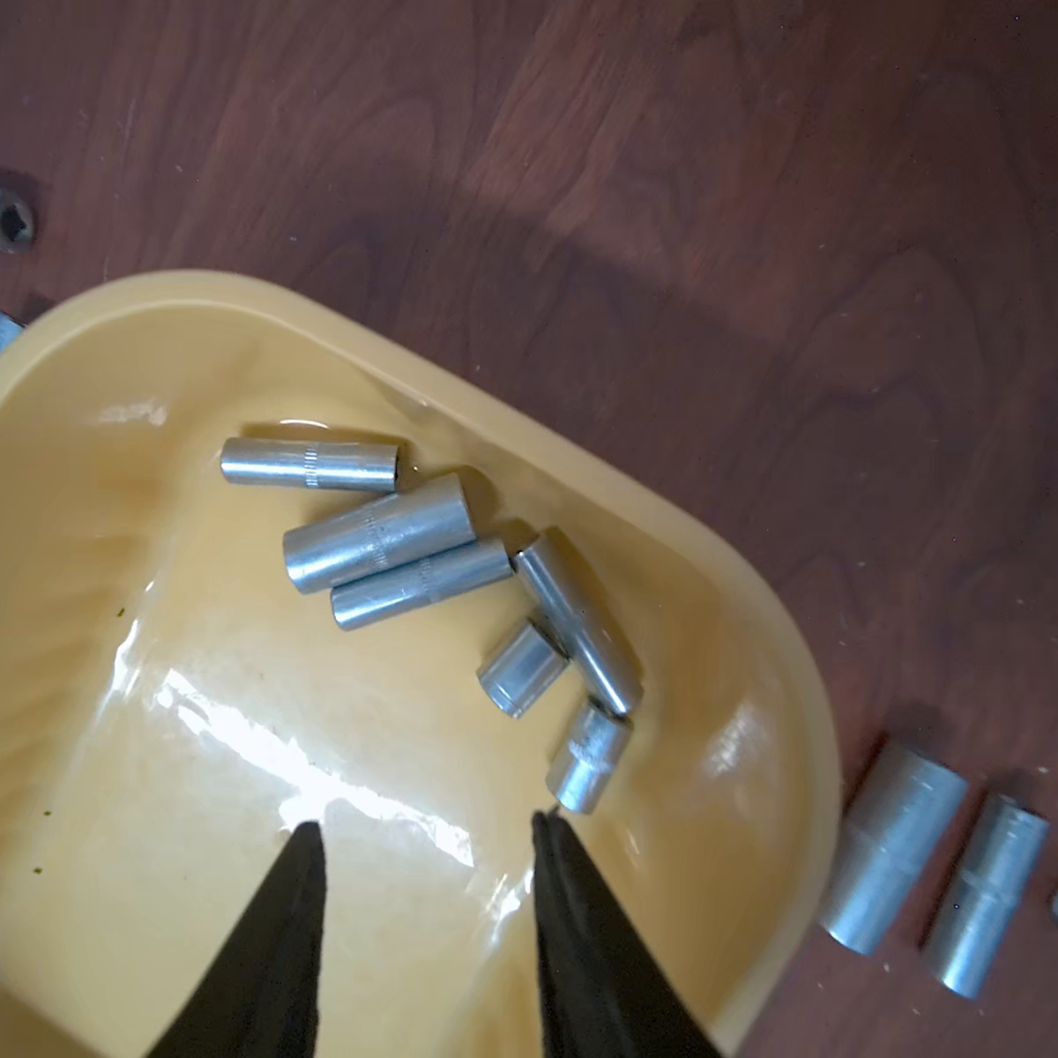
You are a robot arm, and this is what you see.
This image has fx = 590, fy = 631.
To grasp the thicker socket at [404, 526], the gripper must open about 16 mm.
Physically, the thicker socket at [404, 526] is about 48 mm in length.
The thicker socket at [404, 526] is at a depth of 147 mm.
